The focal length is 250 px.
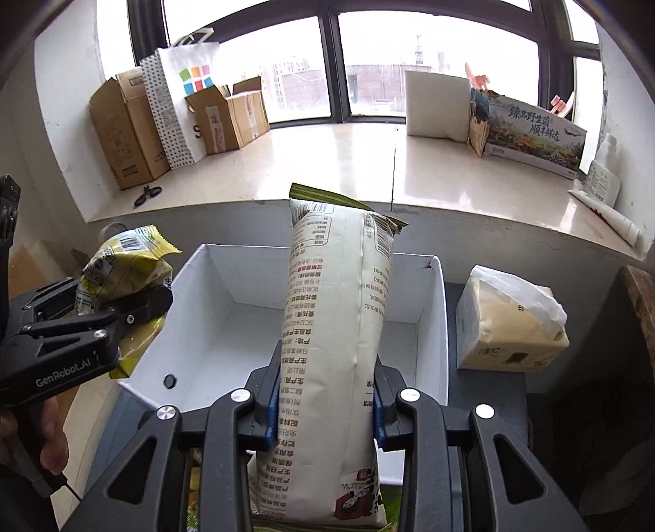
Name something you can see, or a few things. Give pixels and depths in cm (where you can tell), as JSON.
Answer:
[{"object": "grey-blue table", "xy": [482, 393], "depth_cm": 23.7}, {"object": "yellow bag", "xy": [123, 265], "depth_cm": 10.6}, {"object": "tall cream snack bag", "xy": [333, 348], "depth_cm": 8.1}, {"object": "tissue pack", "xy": [507, 327], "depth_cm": 20.9}, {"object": "box", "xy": [430, 327]}]

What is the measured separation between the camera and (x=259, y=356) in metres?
0.31

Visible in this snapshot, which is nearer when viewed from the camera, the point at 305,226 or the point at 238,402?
the point at 238,402

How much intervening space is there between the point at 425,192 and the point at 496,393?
11.11 inches

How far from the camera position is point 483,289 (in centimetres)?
24.2

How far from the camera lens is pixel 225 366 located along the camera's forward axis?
0.30 meters

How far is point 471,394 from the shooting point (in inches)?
9.43

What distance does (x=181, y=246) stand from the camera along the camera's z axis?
1.550 ft

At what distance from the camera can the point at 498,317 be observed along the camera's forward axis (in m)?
0.22

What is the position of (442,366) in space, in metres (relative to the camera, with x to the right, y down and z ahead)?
(0.090, 0.062, 0.166)

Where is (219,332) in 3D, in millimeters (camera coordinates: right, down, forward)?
(-151, 72, 345)

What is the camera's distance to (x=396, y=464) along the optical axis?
201 mm

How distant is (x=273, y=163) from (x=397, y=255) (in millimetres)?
348

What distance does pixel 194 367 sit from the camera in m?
0.29

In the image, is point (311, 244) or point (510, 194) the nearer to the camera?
point (311, 244)

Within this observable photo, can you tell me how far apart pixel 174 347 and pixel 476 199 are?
17.39 inches

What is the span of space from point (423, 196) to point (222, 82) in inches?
32.16

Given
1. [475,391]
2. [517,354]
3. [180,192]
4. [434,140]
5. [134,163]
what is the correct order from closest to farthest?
1. [517,354]
2. [475,391]
3. [180,192]
4. [434,140]
5. [134,163]
